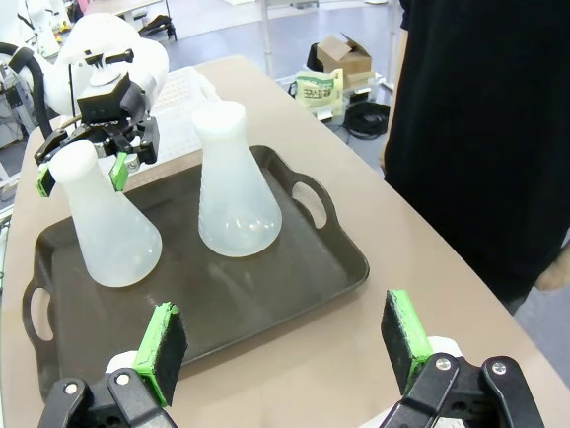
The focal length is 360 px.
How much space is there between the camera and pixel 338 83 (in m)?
1.998

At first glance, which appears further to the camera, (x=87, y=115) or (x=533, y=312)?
(x=533, y=312)

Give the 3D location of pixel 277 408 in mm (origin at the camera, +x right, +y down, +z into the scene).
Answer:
(-6, 183, 303)

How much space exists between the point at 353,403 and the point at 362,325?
0.085 m

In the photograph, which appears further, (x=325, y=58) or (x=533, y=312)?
(x=325, y=58)

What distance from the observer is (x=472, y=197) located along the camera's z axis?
0.429m

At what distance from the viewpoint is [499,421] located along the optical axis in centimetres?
6.8

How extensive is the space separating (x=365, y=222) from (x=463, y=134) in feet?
0.559

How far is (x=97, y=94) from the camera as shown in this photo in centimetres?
36.3

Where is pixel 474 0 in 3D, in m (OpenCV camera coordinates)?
(0.211, -0.237, 0.308)

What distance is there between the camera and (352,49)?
223.4cm

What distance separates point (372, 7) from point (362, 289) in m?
5.386

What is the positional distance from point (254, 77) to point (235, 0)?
16.289ft

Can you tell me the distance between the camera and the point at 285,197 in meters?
0.492

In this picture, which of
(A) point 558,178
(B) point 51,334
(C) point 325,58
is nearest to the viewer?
(A) point 558,178

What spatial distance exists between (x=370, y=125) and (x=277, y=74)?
46.30 inches

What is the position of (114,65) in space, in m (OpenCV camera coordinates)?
(-0.211, -0.187, 0.388)

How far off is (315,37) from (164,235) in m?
3.707

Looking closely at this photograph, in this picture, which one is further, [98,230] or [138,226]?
[138,226]

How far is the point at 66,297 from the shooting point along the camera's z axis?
39.5 cm

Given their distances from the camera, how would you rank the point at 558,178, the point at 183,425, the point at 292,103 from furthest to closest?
the point at 292,103 → the point at 558,178 → the point at 183,425

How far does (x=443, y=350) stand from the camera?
0.096m

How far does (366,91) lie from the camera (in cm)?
226.7
